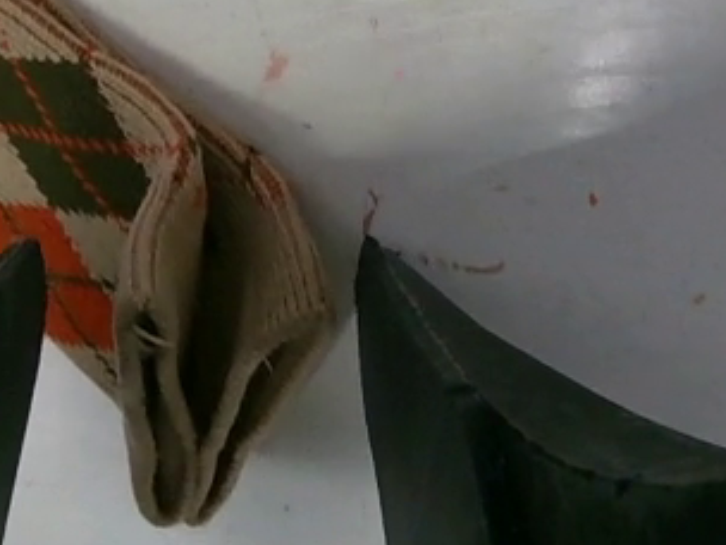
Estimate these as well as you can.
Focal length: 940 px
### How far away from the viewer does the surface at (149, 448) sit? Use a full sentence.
The distance between the lens and the surface at (149, 448) is 167 millimeters.

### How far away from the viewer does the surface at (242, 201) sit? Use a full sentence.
The distance between the lens and the surface at (242, 201) is 153 millimeters.

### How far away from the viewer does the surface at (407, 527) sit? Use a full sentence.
The distance between the lens and the surface at (407, 527) is 115 millimeters.

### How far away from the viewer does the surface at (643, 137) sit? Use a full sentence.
The distance between the lens and the surface at (643, 137) is 119 millimeters.

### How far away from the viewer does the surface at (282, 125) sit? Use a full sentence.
The distance between the lens and the surface at (282, 125) is 147 millimeters.

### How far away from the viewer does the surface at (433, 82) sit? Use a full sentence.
The distance between the lens and the surface at (433, 82) is 130 millimeters.

